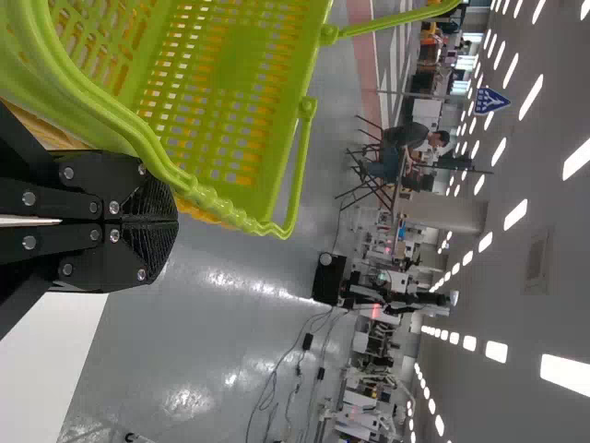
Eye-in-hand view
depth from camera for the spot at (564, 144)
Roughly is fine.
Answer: Depth: 469 cm.
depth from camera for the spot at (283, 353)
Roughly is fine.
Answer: Depth: 369 cm.
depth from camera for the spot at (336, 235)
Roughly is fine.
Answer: Depth: 503 cm.
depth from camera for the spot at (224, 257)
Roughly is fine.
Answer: Depth: 216 cm.
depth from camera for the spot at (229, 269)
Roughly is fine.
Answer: Depth: 226 cm.
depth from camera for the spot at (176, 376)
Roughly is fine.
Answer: Depth: 191 cm.
